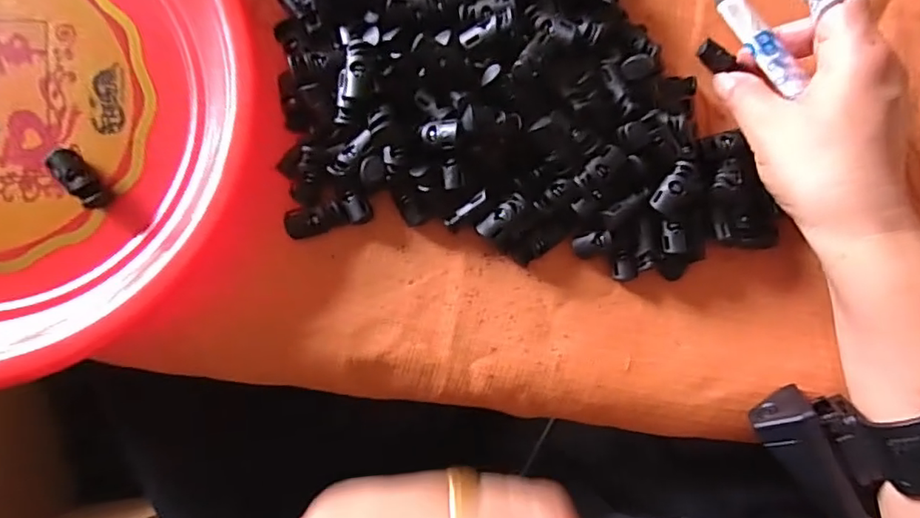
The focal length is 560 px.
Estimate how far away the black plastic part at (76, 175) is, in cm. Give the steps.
Edges: (52, 151), (108, 207)
Real size ≈ 3.7 cm
Size in the image = √((108 − 52)² + (207 − 151)²) = 79 px
Distance from the camera = focal length × real size / size in the image = 560 × 3.7 / 79 = 26.2 cm
